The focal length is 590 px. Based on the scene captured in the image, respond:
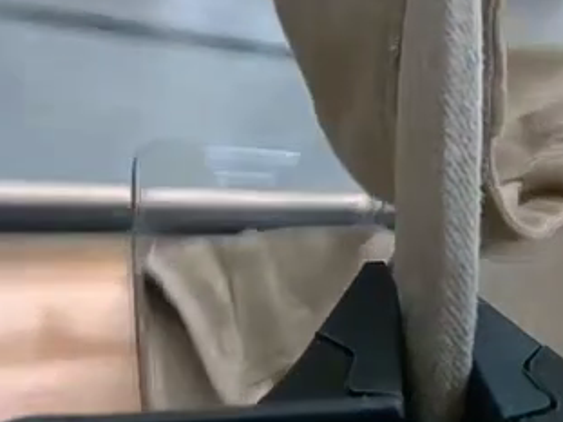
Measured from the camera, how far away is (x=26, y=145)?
156.9 centimetres

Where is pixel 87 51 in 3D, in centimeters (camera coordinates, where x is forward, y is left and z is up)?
(183.9, 56.4, 47.4)

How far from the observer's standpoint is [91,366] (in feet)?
1.339

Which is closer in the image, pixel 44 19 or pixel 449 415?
pixel 449 415

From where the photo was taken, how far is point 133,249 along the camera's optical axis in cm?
46.0

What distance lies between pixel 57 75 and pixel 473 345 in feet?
6.008

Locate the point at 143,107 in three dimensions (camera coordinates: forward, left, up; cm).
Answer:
(179.1, 39.2, 30.2)

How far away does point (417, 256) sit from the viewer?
84 mm

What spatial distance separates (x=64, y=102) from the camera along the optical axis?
1.696 meters

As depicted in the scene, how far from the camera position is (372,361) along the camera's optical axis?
0.069 metres

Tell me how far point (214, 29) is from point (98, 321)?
1840 mm

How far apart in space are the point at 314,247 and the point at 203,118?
57.01 inches

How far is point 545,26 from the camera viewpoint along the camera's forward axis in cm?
304.0

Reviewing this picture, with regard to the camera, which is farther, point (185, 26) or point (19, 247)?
point (185, 26)

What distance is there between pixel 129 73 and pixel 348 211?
1.512m

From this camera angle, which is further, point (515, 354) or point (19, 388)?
point (19, 388)

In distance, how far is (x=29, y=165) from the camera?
154.0 cm
